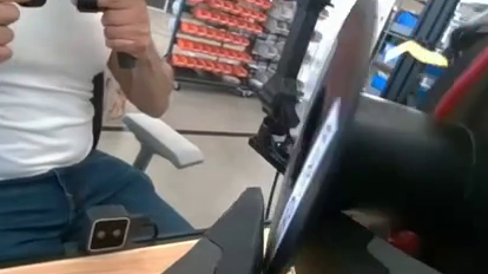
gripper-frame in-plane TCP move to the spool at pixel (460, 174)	5.3 centimeters right and 0.7 centimeters up
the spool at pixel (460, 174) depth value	11.1 centimeters
